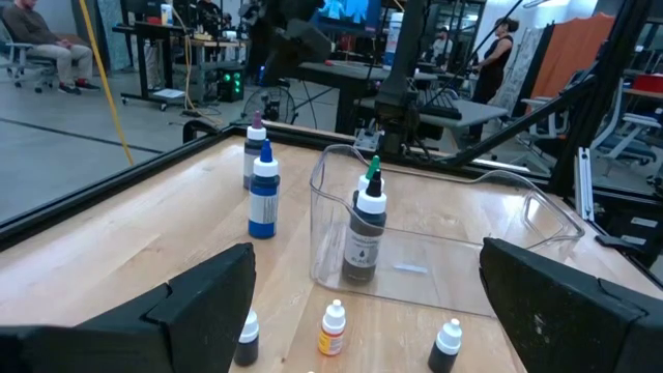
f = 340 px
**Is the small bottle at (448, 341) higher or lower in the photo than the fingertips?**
lower

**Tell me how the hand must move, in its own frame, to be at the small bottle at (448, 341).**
7.6 centimeters right; 14.0 centimeters down; 10.3 centimeters forward

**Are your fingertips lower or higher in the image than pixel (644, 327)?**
higher

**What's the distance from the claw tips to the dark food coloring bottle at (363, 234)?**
20.9 centimeters

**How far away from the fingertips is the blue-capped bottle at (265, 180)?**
27.6 centimeters

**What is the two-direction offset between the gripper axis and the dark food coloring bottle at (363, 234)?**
1.6 centimeters right; 9.2 centimeters down

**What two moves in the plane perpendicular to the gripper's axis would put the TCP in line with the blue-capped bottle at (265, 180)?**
8.7 centimeters left; 6.2 centimeters down

